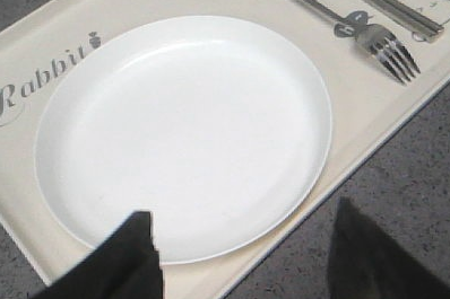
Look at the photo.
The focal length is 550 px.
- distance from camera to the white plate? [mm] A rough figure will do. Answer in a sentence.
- The camera is 365 millimetres from the white plate.
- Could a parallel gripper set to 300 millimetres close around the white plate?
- yes
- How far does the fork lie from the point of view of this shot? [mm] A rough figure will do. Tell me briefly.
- 372 millimetres, roughly.
